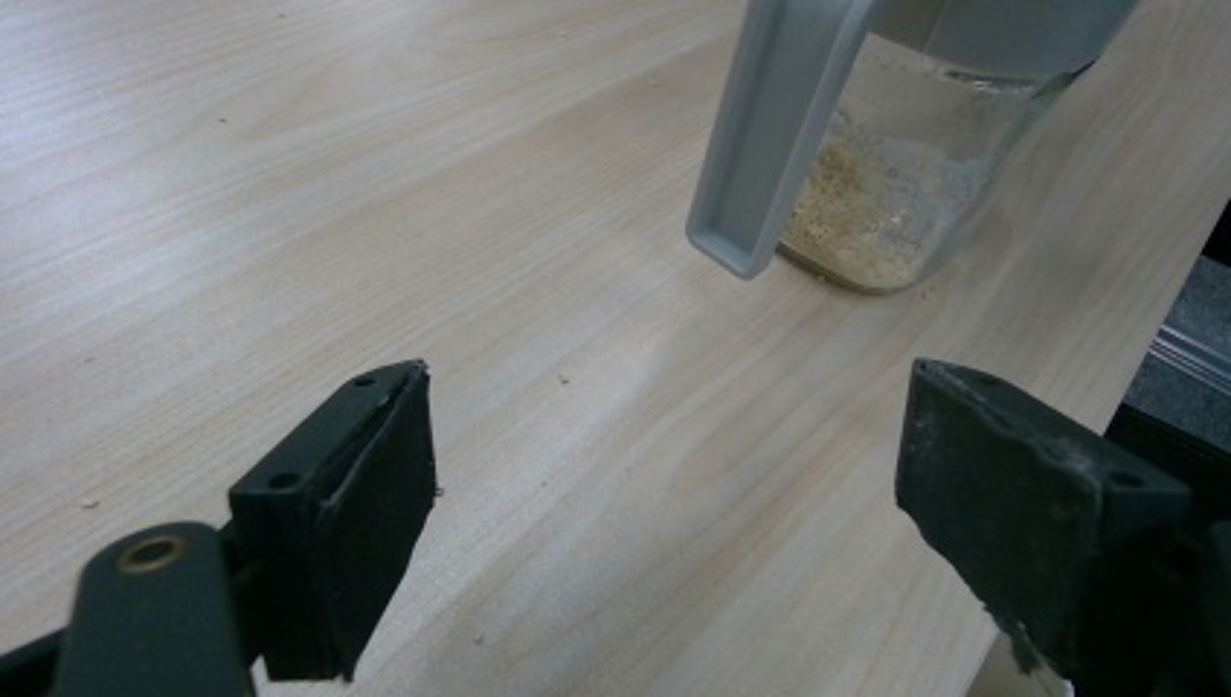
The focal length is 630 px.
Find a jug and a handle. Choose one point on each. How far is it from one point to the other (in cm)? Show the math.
Jug: at (915, 111), depth ≈ 13.9 cm
Handle: at (802, 36), depth ≈ 11.5 cm
Difference in the image plane ≈ 3.3 cm
Depth difference = 13.9 - 11.5 = 2.4 cm
Total distance = √(difference in the image plane² + depth difference²) = √(3.3² + 2.4²) = 4.1 cm
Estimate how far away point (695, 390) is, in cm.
15.7
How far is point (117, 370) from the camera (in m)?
0.146
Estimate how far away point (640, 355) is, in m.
0.162
